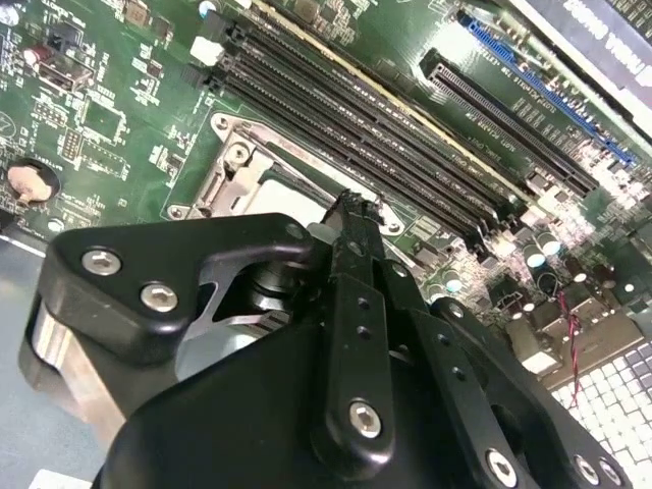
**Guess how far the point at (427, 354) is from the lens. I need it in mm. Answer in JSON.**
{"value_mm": 85}

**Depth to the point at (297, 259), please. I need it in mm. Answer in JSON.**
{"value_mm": 107}

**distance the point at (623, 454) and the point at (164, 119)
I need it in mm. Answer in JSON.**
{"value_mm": 245}

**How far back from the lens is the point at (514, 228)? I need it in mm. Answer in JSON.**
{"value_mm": 176}

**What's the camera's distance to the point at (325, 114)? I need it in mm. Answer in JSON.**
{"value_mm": 165}

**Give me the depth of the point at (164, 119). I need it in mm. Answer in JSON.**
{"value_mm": 175}

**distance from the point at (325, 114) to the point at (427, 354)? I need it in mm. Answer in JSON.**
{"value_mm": 112}

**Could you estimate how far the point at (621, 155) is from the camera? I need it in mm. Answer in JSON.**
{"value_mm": 167}

